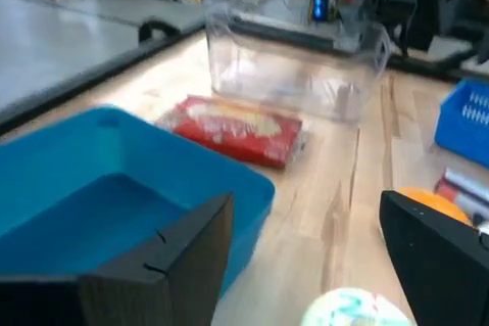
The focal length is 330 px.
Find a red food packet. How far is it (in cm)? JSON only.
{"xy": [252, 135], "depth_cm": 37.2}
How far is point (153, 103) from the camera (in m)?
0.436
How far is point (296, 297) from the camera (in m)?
0.242
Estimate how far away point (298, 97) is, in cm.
45.7
